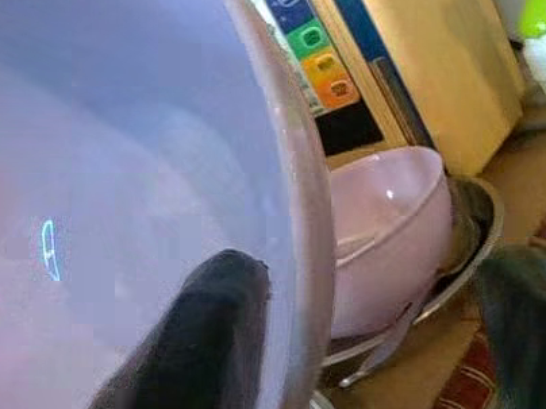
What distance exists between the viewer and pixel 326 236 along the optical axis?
0.076 meters

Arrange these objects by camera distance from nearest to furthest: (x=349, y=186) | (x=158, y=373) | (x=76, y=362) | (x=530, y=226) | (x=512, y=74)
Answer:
(x=158, y=373)
(x=76, y=362)
(x=530, y=226)
(x=349, y=186)
(x=512, y=74)

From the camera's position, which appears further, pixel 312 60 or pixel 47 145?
pixel 312 60

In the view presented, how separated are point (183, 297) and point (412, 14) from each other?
29.7 centimetres

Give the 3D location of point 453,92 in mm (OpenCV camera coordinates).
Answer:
(116, -72, 342)

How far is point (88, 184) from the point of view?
15.0 centimetres

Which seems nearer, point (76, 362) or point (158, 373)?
point (158, 373)

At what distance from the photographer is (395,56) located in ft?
1.076

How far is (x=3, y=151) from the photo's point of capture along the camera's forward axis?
0.155 m

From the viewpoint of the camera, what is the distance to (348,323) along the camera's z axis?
10.02 inches

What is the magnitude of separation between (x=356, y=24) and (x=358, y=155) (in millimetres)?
94

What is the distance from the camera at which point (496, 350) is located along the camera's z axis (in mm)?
89

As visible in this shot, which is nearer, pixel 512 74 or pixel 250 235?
pixel 250 235

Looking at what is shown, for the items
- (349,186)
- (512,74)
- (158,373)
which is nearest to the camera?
(158,373)

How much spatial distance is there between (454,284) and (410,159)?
104 mm

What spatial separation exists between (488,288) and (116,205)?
0.096 m

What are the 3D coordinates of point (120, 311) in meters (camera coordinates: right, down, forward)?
(-0.041, 0.029, 0.151)

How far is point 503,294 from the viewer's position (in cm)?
8.6

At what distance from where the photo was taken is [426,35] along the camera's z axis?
1.095 feet

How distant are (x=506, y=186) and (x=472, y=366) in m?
0.163

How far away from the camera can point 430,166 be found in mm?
298

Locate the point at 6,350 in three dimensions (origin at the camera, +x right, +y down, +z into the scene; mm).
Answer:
(-73, 41, 156)

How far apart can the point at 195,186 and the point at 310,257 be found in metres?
0.069
